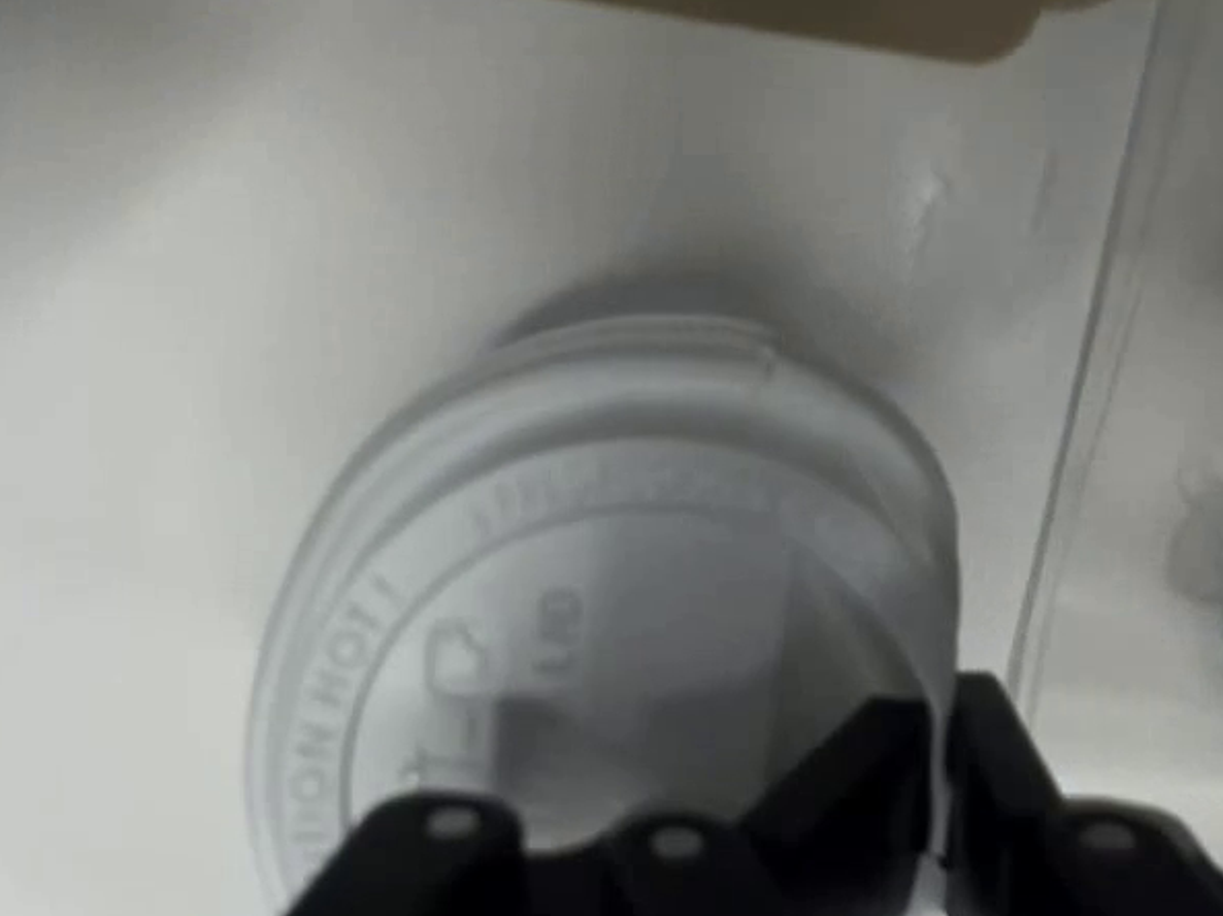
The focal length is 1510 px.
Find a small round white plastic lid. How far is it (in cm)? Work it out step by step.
Location: (621, 576)
Endpoints: (264, 644), (951, 514)
Apparent span = sqrt((951 - 264)^2 + (644 - 514)^2) = 699 px
Real span: about 7.8 cm
Depth = focal length * real span / apparent span = 1510 * 7.8 / 699 = 16.8 cm
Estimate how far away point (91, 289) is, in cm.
20.2
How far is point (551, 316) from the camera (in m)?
0.20
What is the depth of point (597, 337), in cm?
16.9
